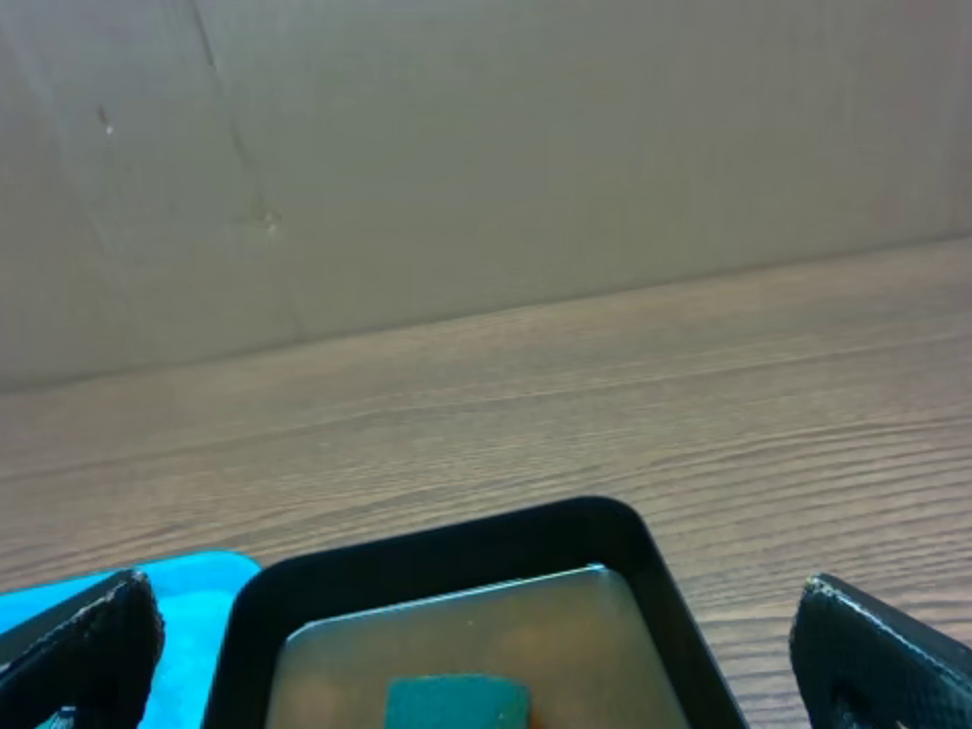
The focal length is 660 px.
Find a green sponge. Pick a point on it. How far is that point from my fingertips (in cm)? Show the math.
Where the fingertips would meet: at (470, 608), depth ≈ 9.5 cm
Green sponge: at (466, 703), depth ≈ 24.0 cm
Forward = object depth − fingertip depth = 24.0 − 9.5 = 14.5 cm
Right of the fingertips ≈ -0.2 cm
Down from the fingertips ≈ 8.8 cm
Straight-line distance = √(forward² + right² + down²) = √(14.5² + (-0.2)² + 8.8²) = 17.0 cm
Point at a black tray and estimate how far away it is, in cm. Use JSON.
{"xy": [548, 540], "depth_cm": 31.9}
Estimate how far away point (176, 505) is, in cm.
44.3
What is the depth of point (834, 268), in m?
0.593
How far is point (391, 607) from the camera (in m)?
0.323
